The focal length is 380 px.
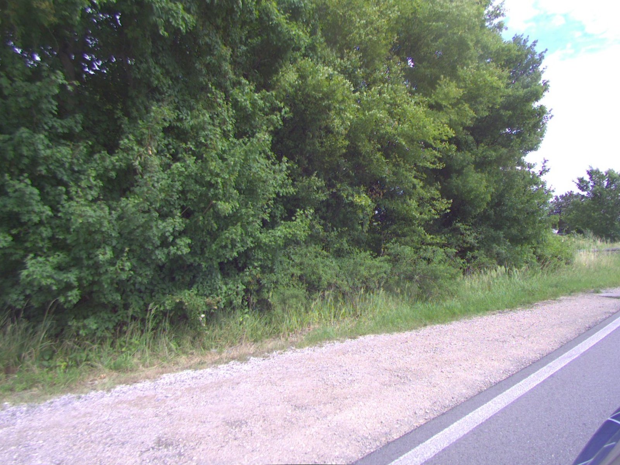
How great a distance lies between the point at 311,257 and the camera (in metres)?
8.86

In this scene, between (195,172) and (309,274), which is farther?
(309,274)

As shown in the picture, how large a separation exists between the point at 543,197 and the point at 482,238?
7.39 ft

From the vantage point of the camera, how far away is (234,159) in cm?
552

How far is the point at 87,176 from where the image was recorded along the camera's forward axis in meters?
5.11

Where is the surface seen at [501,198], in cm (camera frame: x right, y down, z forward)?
(642, -110, 1286)

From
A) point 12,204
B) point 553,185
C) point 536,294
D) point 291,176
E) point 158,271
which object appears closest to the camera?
point 12,204

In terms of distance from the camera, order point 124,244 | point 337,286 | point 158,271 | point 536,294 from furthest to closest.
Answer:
point 536,294 → point 337,286 → point 158,271 → point 124,244

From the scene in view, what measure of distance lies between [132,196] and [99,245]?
1.00 metres

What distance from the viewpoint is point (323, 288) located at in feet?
28.5

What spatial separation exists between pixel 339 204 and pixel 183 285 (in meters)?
4.75

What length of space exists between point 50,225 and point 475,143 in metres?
11.8

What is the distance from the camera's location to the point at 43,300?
479 cm

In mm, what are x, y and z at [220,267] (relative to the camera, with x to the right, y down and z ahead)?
(-1704, 639, 7308)

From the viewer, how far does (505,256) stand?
1262cm

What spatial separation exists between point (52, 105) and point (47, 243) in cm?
170

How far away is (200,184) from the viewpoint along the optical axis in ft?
19.0

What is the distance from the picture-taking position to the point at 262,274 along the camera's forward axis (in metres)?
7.45

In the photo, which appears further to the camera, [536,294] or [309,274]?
[536,294]

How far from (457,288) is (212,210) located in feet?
19.2

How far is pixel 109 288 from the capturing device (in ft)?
16.9

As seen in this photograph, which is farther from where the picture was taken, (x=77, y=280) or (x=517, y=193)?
(x=517, y=193)

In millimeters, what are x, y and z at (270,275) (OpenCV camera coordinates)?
(-786, 815, 7653)
